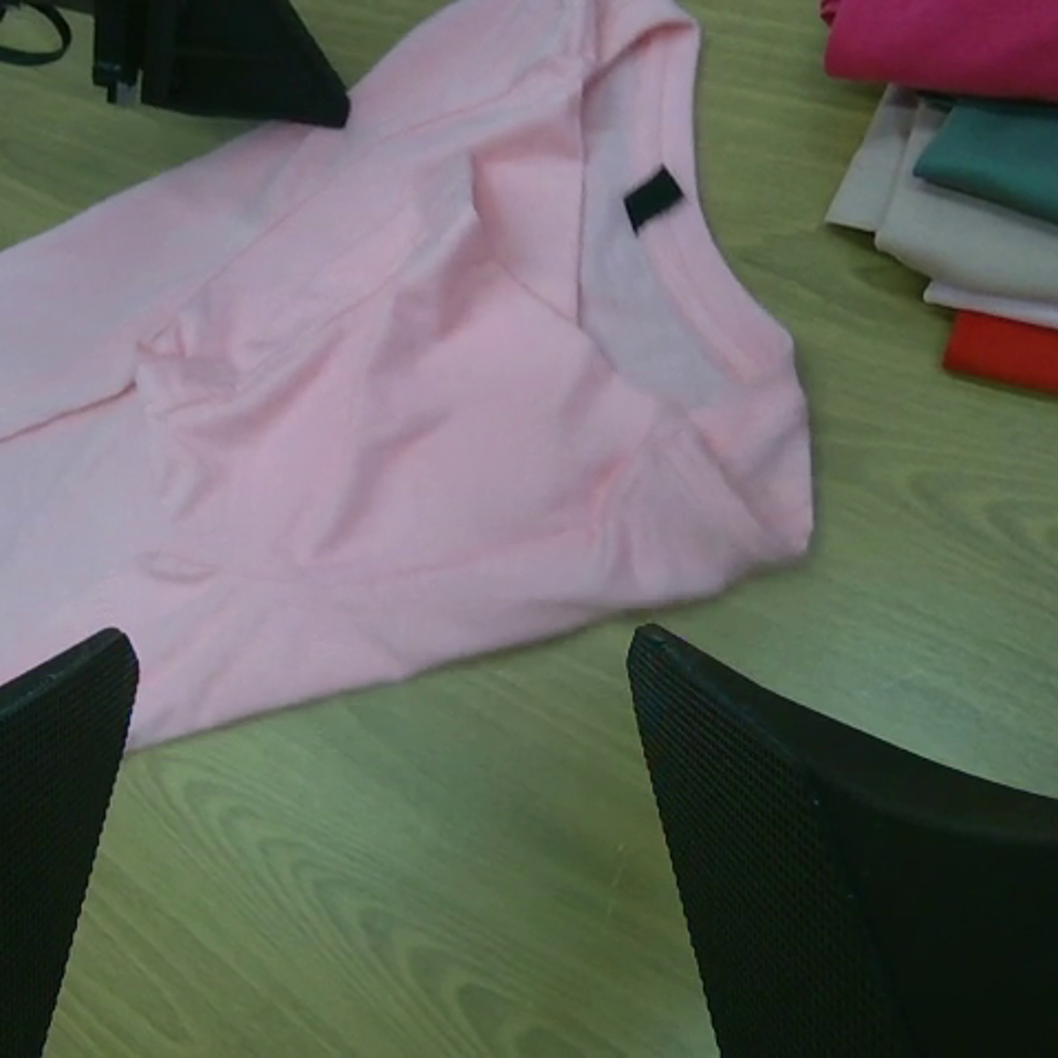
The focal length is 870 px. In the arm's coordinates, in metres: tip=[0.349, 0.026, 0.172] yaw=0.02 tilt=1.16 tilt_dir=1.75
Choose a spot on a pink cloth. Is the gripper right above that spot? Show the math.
Pink cloth: pixel (358, 406)
Going straight down, the gripper lands at: (557, 703)
Gap right in the image: about -0.072 m
Gap up in the image: about 0.117 m
Image right, in the arm's axes = (cos(yaw), sin(yaw)) = (cos(0.02), sin(0.02)) = (1.000, 0.020)
Image up, in the arm's axes = (-sin(yaw), cos(yaw)) = (-0.020, 1.000)
Move = gap right * image right + gap up * image up = -0.072 * (1.000, 0.020) + 0.117 * (-0.020, 1.000) = (-0.074, 0.116) m
New position = tip + move = (0.349, 0.026) + (-0.074, 0.116) = (0.275, 0.142) m
Distance to move = sqrt((-0.074)^2 + 0.116^2) = 0.138 m
Lined up (within 0.02 m)? 0.138 >= 0.02, so no
